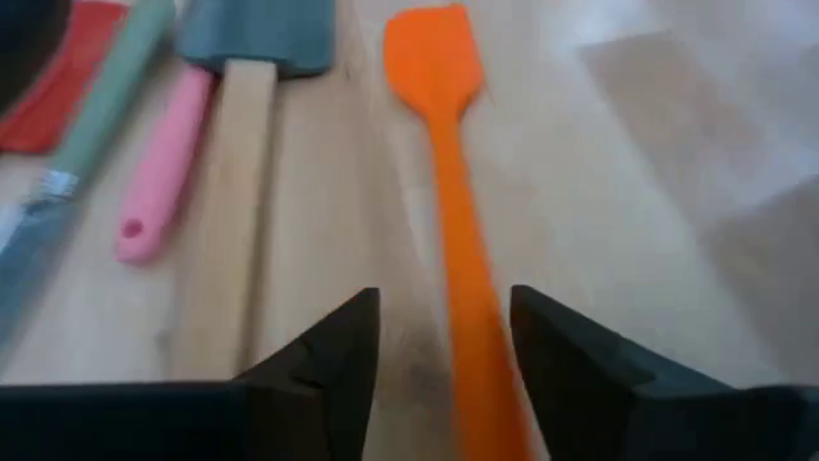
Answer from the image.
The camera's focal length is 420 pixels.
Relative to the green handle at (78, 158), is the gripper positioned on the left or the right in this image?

right

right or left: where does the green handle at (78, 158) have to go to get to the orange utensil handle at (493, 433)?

right

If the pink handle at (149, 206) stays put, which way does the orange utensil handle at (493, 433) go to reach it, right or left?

left

